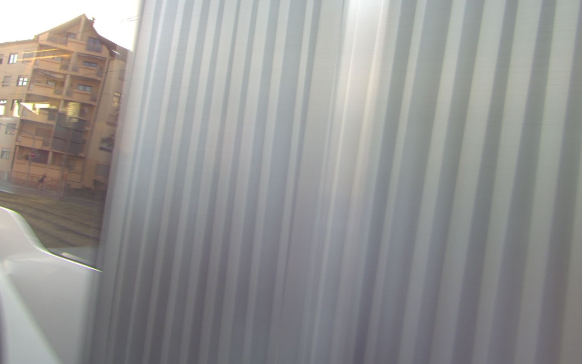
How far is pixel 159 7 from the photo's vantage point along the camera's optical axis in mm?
1192

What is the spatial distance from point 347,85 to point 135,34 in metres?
0.71

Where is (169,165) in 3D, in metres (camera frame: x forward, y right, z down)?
(1.24, -0.36, -0.05)

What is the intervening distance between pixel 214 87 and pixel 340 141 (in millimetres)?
477

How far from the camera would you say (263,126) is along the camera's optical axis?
1197 mm

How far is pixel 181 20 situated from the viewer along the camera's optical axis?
135 centimetres

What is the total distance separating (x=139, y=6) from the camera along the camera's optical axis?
1.35 meters

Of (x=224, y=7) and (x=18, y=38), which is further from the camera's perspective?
(x=18, y=38)

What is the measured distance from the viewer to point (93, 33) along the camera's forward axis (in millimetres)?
1496

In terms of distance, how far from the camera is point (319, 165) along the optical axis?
1.15 m

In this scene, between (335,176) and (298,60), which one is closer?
(335,176)

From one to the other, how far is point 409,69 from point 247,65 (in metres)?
0.47

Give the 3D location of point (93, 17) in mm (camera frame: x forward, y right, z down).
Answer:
(1529, -729, -585)

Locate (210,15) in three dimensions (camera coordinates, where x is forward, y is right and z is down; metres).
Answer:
(1.30, -0.25, -0.50)

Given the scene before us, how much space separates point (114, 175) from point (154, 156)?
143 millimetres

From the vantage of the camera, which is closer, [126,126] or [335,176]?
[335,176]

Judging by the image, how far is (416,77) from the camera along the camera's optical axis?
1.02 metres

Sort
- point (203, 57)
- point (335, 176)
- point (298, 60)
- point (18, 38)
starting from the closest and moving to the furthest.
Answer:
point (335, 176), point (298, 60), point (203, 57), point (18, 38)

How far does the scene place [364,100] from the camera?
1071 mm

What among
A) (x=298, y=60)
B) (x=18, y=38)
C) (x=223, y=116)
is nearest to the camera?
(x=298, y=60)

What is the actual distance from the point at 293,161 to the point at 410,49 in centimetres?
40

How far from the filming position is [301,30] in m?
1.11

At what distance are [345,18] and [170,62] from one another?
0.53 m
